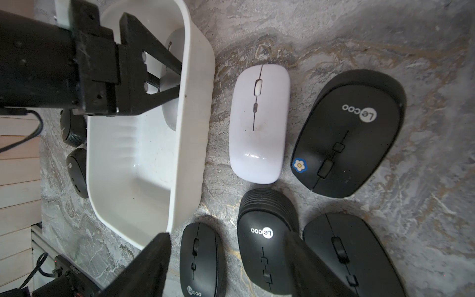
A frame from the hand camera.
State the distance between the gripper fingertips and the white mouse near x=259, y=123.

9.8 centimeters

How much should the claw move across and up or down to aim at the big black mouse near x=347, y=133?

right: 8.7 centimeters, up: 4.1 centimeters

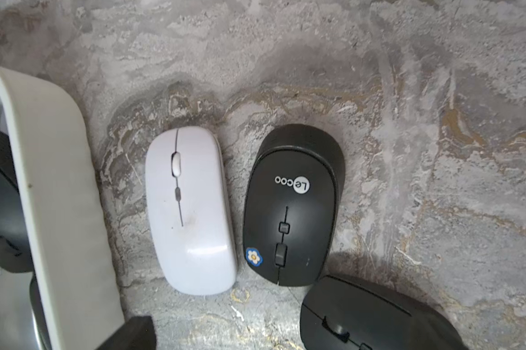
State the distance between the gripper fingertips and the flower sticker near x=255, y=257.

10.7 centimeters

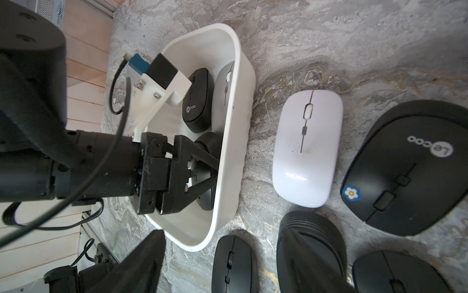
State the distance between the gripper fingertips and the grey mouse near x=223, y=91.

17.2 centimeters

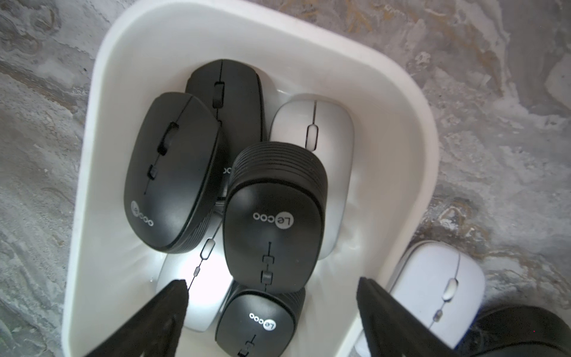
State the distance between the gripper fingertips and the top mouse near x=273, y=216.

3.2 centimeters

